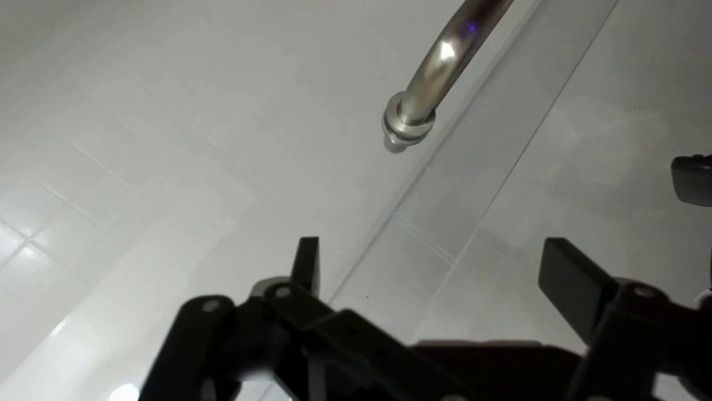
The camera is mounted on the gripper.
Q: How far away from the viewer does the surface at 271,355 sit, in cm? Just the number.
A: 11.5
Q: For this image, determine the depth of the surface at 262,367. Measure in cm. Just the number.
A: 11.5
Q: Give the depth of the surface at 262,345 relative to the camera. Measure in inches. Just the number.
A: 4.5
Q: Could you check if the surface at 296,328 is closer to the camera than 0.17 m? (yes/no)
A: yes
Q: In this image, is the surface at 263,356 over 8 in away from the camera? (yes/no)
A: no
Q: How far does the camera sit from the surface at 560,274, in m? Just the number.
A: 0.148
